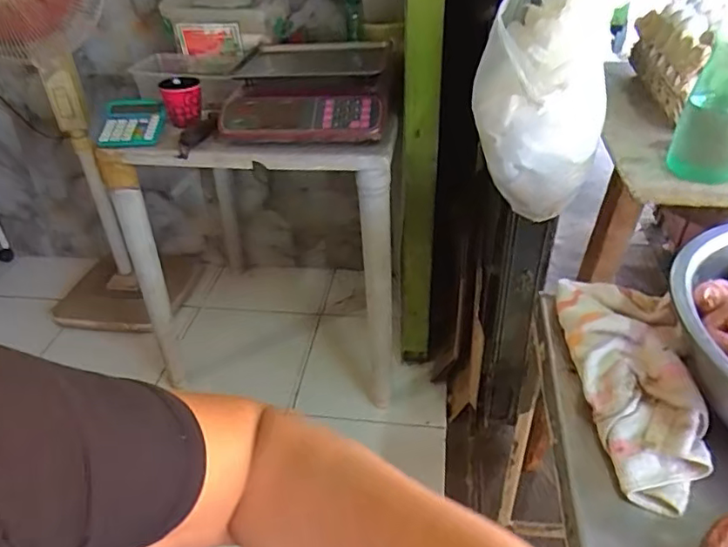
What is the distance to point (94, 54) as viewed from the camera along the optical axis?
1.74 m

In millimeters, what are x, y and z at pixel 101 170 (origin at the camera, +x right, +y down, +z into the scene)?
(-506, -199, 1093)

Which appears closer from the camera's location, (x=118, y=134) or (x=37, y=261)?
(x=118, y=134)

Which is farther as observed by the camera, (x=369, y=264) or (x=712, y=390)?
(x=369, y=264)

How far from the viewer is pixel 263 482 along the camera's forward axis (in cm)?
33.9

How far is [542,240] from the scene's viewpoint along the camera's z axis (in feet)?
3.63

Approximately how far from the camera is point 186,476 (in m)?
0.30

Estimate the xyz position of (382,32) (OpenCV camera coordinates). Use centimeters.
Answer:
(4.4, -56.9, 134.1)

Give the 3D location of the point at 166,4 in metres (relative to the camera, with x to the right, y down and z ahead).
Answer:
(-0.471, -0.642, 1.354)

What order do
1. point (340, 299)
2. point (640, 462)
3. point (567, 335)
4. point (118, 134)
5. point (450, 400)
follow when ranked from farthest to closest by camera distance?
point (340, 299)
point (450, 400)
point (118, 134)
point (567, 335)
point (640, 462)

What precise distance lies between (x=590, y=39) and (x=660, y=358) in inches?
17.04

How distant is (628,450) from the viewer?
53.9 cm

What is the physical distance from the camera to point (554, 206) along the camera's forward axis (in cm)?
86.5

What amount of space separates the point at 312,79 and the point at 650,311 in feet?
2.39

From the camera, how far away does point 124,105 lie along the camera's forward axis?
1.13m

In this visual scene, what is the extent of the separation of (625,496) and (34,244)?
1.99 m

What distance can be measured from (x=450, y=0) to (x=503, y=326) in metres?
0.68

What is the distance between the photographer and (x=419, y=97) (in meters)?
1.16

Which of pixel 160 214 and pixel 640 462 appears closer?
pixel 640 462

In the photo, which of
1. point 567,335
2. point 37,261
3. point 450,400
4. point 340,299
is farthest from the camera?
point 37,261

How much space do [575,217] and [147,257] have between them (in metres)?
1.54

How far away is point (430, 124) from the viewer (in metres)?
1.18

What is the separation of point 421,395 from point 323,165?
703 mm
